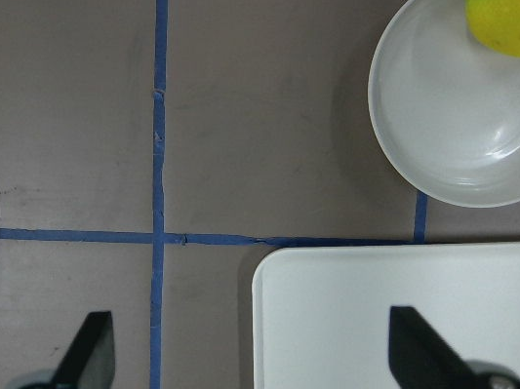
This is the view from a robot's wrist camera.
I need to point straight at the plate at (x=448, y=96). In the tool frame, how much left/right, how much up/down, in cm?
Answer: right by 19.4 cm / up by 8.8 cm
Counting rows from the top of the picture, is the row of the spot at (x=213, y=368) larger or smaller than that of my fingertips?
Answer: larger
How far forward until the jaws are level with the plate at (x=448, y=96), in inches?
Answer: 9.8 in
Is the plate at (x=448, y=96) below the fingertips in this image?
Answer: no
